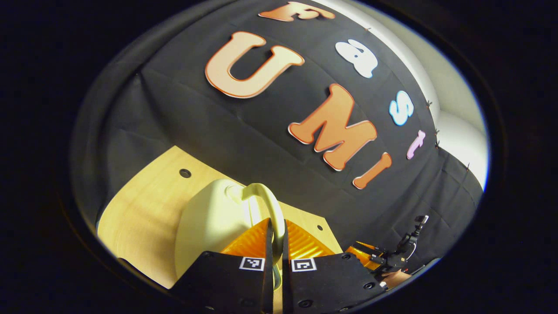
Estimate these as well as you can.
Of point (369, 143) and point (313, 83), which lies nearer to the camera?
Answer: Point (313, 83).
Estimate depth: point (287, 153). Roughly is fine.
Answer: 63 centimeters.
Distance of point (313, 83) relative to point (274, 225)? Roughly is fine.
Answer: 56 centimeters.
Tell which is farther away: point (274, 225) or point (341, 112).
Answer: Point (341, 112).
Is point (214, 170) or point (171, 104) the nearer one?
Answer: Point (171, 104).
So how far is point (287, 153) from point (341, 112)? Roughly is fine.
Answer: 32 centimeters.
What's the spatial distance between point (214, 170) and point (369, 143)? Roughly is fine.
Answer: 85 centimeters.
